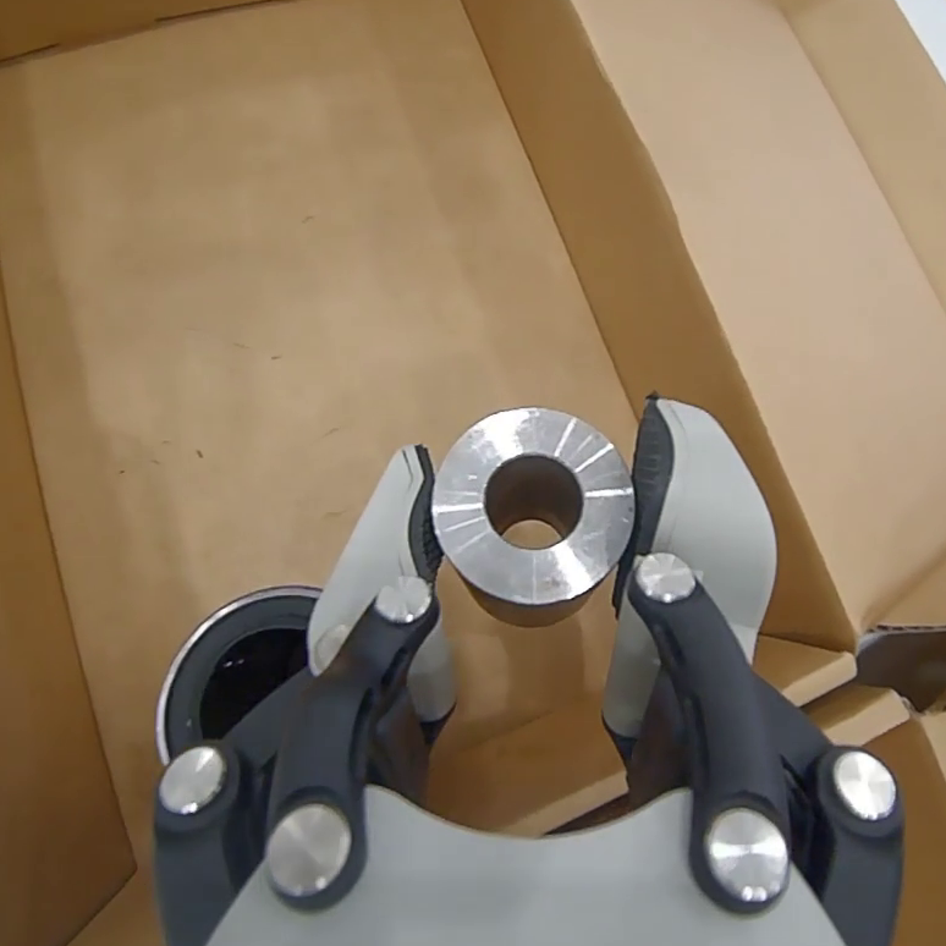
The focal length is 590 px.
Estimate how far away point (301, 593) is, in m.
0.130
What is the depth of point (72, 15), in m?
0.211
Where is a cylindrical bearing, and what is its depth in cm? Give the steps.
Position in the image: (533, 461)
Endpoints: (457, 442), (606, 578)
Size in the image = sqrt((606 - 457)^2 + (578 - 442)^2) = 202 px
Real size: about 3.9 cm
Distance = focal length * real size / size in the image = 590 * 3.9 / 202 = 11.4 cm
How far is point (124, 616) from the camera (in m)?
0.180
